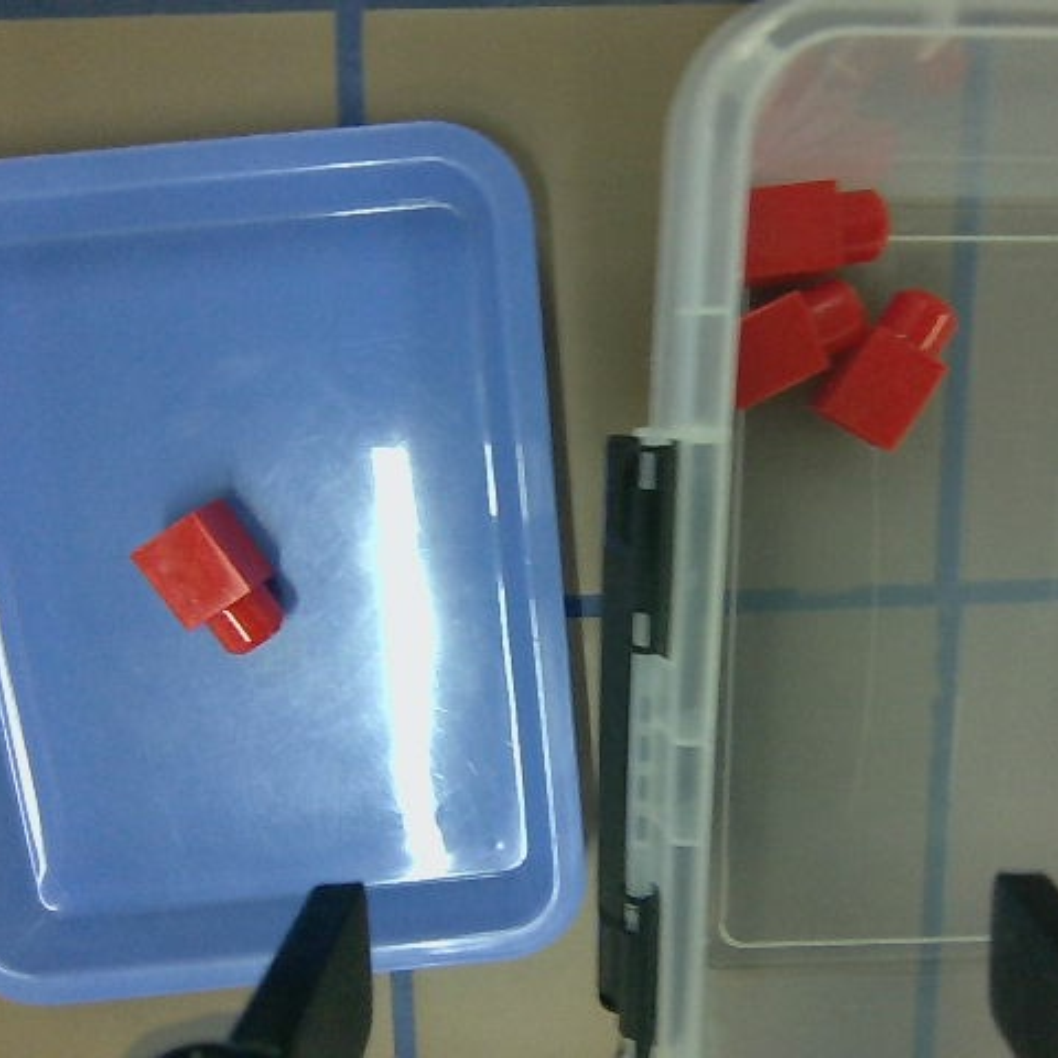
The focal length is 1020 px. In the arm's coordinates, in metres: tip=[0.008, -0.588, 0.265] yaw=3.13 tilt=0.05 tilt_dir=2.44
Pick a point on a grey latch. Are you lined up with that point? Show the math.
Grey latch: at (622, 655)
Where the gripper would land: (628, 692)
Gap right in the image ≈ -0.001 m
Gap up in the image ≈ 0.009 m
Image right, in the arm's axes = (cos(yaw), sin(yaw)) = (cos(3.13), sin(3.13)) = (-1.000, 0.012)
Image up, in the arm's axes = (-sin(yaw), cos(yaw)) = (-0.012, -1.000)
Move = gap right × image right + gap up × image up = -0.001 × (-1.000, 0.012) + 0.009 × (-0.012, -1.000) = (0.001, -0.009) m
New position = tip + move = (0.008, -0.588) + (0.001, -0.009) = (0.009, -0.597) m
Length of the move = √(0.001² + (-0.009)²) = 0.009 m
Lined up (within 0.02 m)? 0.009 < 0.02, so yes
